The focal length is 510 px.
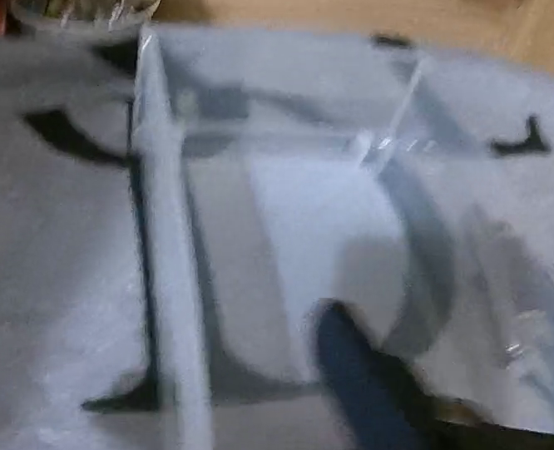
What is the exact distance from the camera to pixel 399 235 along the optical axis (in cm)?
29.0

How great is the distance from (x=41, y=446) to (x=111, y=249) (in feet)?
0.323

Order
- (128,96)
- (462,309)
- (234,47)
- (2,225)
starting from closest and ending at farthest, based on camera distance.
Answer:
(2,225) → (234,47) → (462,309) → (128,96)

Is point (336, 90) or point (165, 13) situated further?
point (165, 13)

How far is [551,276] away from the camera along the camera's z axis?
1.005 ft

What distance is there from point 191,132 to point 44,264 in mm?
108

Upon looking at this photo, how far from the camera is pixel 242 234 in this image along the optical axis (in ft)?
0.846

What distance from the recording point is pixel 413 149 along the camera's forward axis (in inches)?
13.77

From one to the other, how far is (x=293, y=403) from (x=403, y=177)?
17.3cm

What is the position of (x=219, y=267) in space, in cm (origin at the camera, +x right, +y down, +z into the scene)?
(-2.7, 2.0, 24.0)

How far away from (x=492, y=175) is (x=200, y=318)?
253mm

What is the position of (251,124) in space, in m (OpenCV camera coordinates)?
(-0.013, -0.055, 0.279)

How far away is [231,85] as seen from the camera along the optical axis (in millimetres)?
256

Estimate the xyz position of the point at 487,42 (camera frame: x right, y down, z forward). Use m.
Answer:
(0.259, -0.199, 0.538)

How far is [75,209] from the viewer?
0.773 ft

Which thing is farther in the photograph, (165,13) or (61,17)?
(165,13)

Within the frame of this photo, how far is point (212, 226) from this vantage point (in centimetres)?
25.6

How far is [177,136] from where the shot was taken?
26.8 centimetres

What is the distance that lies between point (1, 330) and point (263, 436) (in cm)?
11.5

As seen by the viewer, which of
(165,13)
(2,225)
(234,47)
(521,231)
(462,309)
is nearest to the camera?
(2,225)

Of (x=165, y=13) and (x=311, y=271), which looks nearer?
(x=311, y=271)

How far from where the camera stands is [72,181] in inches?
9.69

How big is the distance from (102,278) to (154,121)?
0.077 metres
